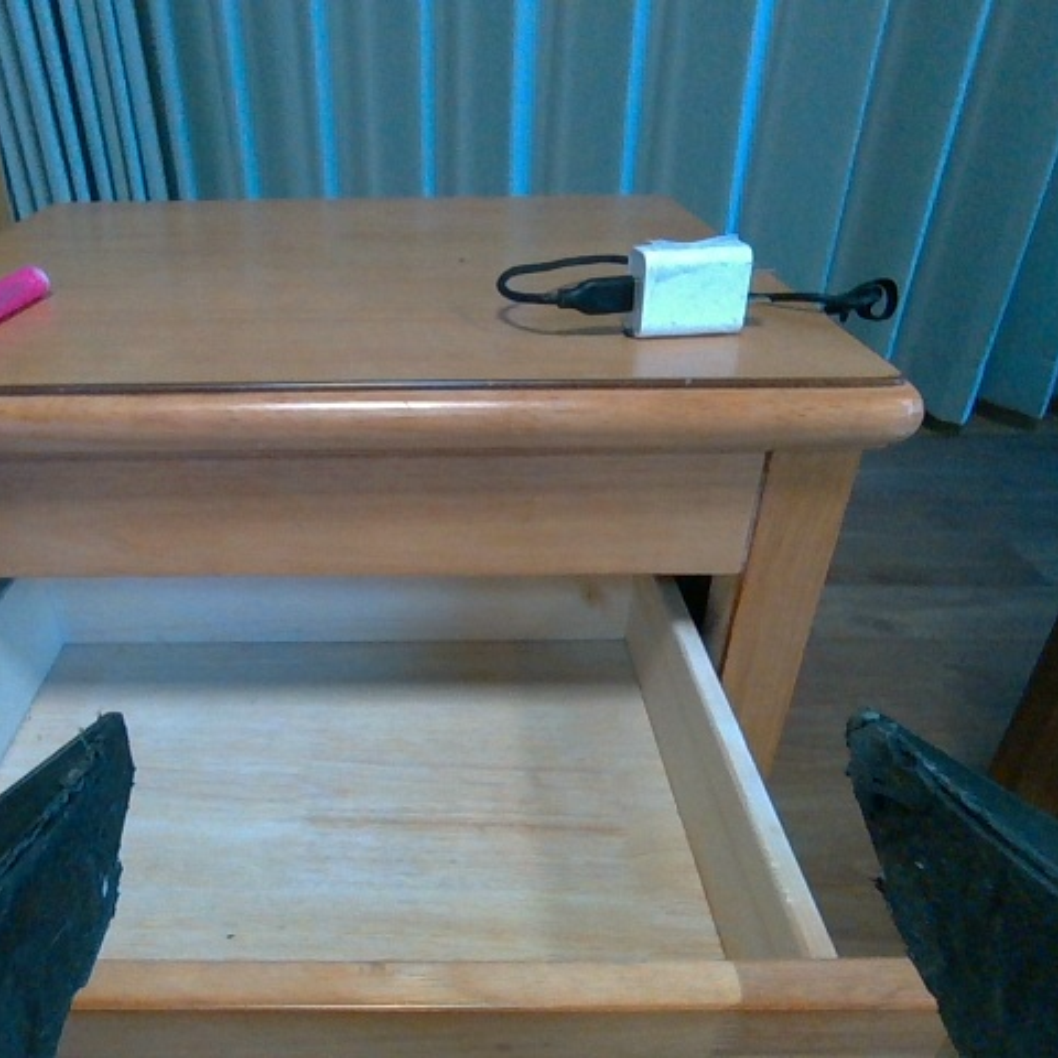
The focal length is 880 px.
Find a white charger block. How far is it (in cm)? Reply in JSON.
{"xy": [691, 285], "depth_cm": 35.9}
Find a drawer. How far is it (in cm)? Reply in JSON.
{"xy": [450, 816], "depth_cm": 40.8}
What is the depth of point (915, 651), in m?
0.927
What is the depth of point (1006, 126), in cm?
108.5
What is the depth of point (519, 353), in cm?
36.2
